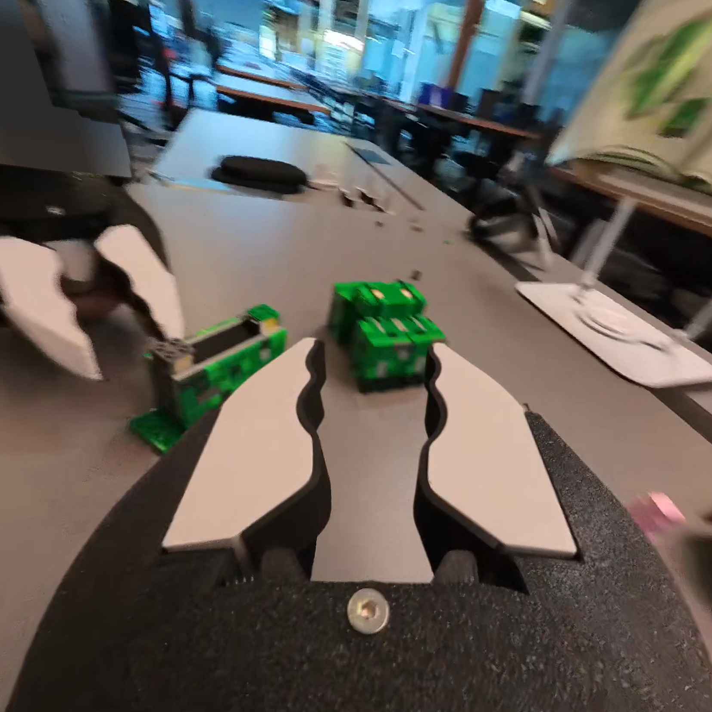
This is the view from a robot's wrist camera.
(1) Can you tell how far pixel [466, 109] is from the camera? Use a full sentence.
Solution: From the viewpoint of this photo, pixel [466, 109] is 163.0 inches away.
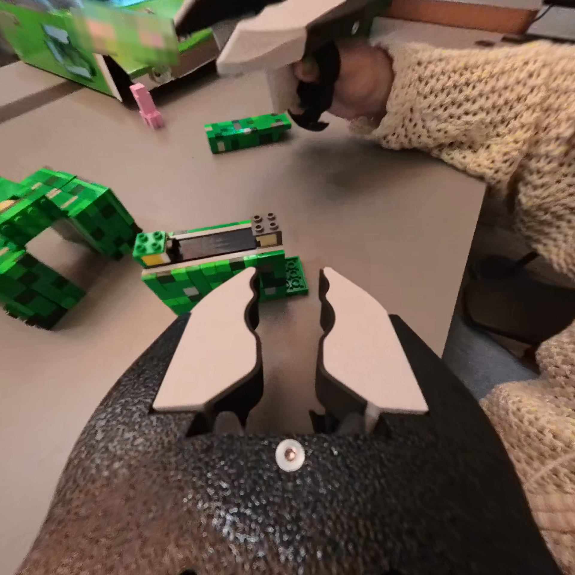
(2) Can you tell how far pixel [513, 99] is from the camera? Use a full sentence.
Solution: From the viewpoint of this photo, pixel [513, 99] is 8.2 inches away.
